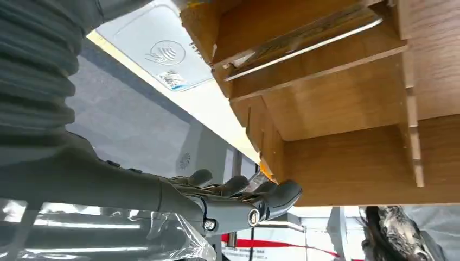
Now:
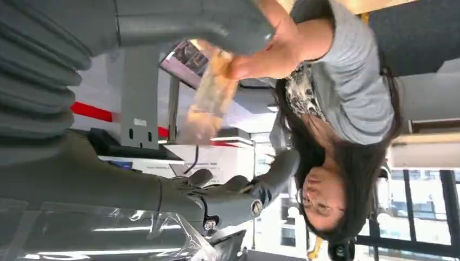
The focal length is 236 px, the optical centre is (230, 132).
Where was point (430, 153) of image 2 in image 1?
out of view
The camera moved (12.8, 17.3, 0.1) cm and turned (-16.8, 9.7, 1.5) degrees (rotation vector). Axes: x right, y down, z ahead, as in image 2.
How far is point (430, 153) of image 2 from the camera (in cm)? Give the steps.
In image 1: out of view, so can't triangulate
Depth: about 180.0 cm
